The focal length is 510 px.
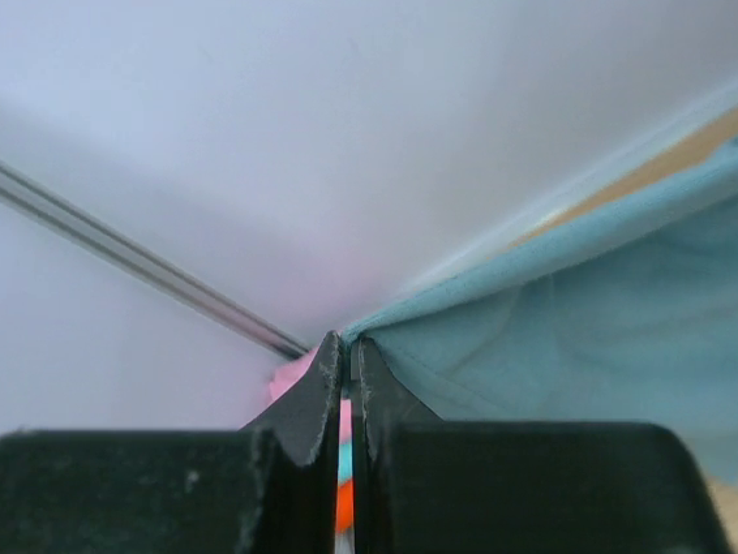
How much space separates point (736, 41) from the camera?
0.652 metres

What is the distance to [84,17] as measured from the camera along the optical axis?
1.546ft

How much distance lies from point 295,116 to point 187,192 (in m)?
0.165

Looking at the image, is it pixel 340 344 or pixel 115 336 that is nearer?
pixel 340 344

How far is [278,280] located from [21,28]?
1.418 ft

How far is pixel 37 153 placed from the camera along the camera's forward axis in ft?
1.799

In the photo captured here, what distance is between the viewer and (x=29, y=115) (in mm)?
520

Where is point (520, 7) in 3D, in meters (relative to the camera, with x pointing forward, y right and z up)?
(0.557, 0.165, 0.294)

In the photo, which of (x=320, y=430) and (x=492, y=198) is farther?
(x=492, y=198)

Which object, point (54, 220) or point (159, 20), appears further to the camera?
point (54, 220)

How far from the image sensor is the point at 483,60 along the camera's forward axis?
1.943ft

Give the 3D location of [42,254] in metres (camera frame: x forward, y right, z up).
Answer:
(0.544, -0.353, 0.024)

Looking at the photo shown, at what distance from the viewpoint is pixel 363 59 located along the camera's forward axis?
1.832 ft

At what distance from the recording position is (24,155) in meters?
0.547

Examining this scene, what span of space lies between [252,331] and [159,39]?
1.463 feet

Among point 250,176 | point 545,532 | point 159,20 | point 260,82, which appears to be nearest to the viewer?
point 545,532

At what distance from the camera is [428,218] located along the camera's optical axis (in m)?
0.753

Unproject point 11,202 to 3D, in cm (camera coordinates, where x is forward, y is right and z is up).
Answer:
(54.4, -38.8, 8.0)

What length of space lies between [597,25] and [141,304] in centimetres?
64.3

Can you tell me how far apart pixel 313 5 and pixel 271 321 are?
489 millimetres

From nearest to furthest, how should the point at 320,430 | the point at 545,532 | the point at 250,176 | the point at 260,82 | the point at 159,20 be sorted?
the point at 545,532
the point at 320,430
the point at 159,20
the point at 260,82
the point at 250,176

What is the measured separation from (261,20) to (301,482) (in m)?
0.548

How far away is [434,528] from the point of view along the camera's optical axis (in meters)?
0.031
